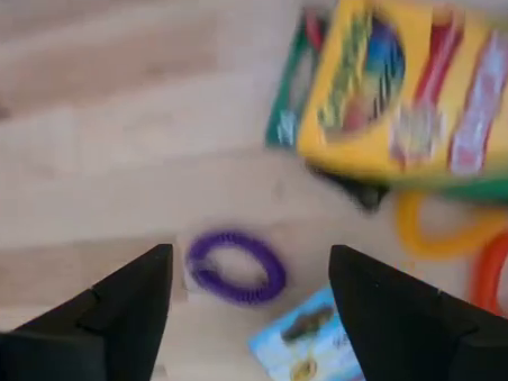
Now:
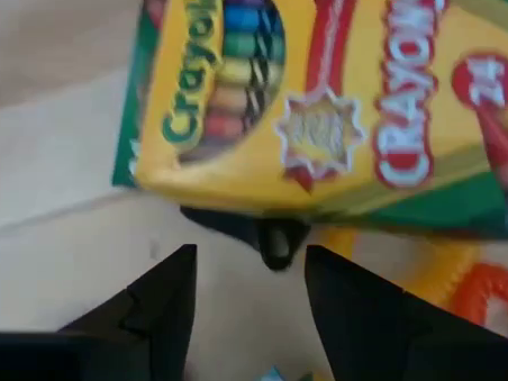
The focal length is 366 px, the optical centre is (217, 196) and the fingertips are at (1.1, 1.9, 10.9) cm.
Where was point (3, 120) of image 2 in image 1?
[186, 88]
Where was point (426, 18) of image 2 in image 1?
[505, 61]
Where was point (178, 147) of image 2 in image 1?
[326, 131]
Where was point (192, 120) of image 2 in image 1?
[337, 113]
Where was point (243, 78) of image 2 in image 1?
[373, 88]
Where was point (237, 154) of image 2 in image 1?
[363, 141]
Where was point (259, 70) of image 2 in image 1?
[384, 85]
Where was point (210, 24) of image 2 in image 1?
[356, 48]
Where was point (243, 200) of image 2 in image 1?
[361, 171]
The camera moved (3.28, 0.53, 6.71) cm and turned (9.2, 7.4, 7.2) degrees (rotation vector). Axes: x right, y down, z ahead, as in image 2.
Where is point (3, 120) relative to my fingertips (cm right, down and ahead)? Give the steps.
Match in image 1: (186, 88)
Lens distortion: small
Corrected for the turn = (186, 88) rotated by (-9.2, -7.4, -7.2) degrees = (130, 155)
Parallax in x = 130 - 3 = 127 px
Pixels from centre = 130 - 217 = -87 px
Depth = (focal length · move right - pixels from centre · move ahead) / parallax = (366 · 3.28 - (-87) · 6.71) / 127 = (1200.48 - (-583.77)) / 127 = 1784.25 / 127 = 14.0 cm
Right of the camera = (x - centre x) · depth / focal length = (3 - 217) · 14.0 / 366 = -8.2 cm
Down from the camera = (y - centre y) · depth / focal length = (120 - 196) · 14.0 / 366 = -2.9 cm
Offset = (right, down, depth) - fingertips = (-8.2, -2.9, 14.0) - (1.1, 1.9, 10.9) = (-9.3, -4.8, 3.1) cm
Between the fingers? no
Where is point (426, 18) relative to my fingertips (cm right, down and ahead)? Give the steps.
Match in image 1: (505, 61)
Lens distortion: small
Corrected for the turn = (505, 61) rotated by (-9.2, -7.4, -7.2) degrees = (411, 105)
Parallax in y = 105 - 18 = 87 px
Pixels from centre = 105 - 196 = -91 px
Depth = (focal length · move down - pixels from centre · move ahead) / parallax = (366 · 0.53 - (-91) · 6.71) / 87 = (193.98 - (-610.61)) / 87 = 804.59 / 87 = 9.2 cm
Right of the camera = (x - centre x) · depth / focal length = (426 - 217) · 9.2 / 366 = 5.3 cm
Down from the camera = (y - centre y) · depth / focal length = (18 - 196) · 9.2 / 366 = -4.5 cm
Offset = (right, down, depth) - fingertips = (5.3, -4.5, 9.2) - (1.1, 1.9, 10.9) = (4.2, -6.4, -1.7) cm
Between the fingers? no
